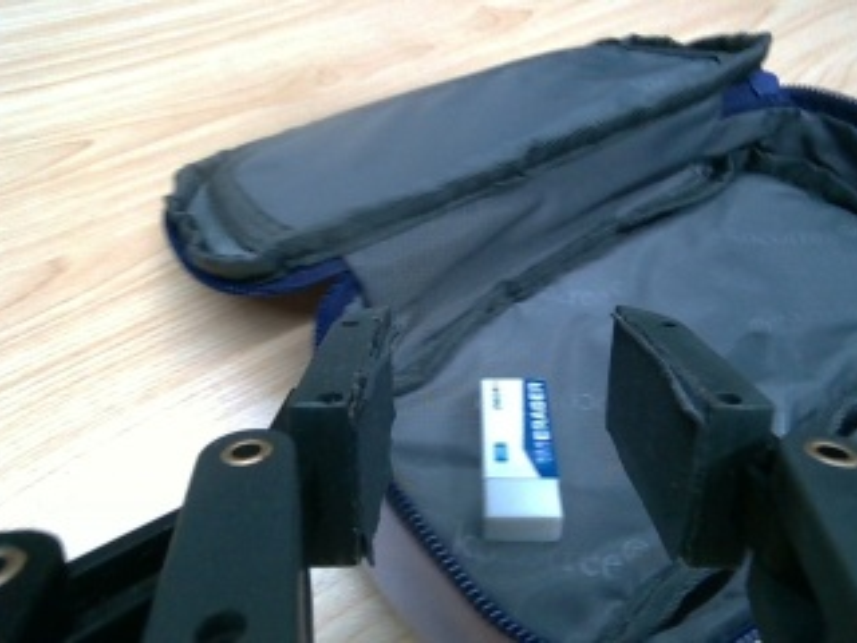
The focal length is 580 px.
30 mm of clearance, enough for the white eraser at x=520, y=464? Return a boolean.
true
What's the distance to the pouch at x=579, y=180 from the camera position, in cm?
Around 18.7 cm.
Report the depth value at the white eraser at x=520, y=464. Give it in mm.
The depth is 146 mm.
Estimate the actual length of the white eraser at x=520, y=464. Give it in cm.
Somewhere around 4.2 cm.
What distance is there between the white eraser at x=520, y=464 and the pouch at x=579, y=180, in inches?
About 3.7 in, straight-line.
